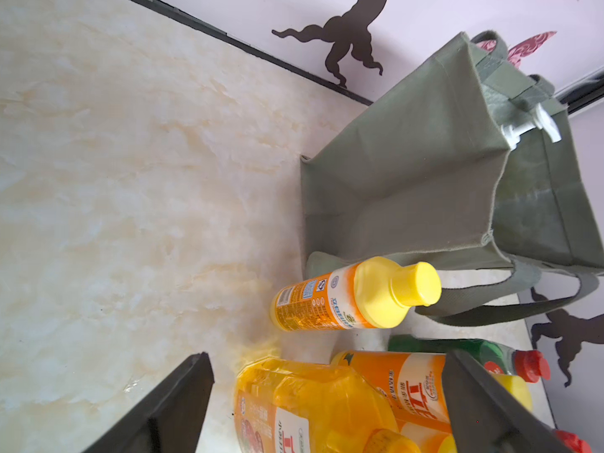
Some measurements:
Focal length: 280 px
how far should the hand go to the side and up or down to be in front of the orange pump bottle @ column 302, row 405
Roughly is fine.
16 mm to the left, 118 mm down
Measured only along the gripper's pointing direction, how far away from the fingertips is the orange pump bottle @ column 302, row 405? Roughly is fine.
58 mm
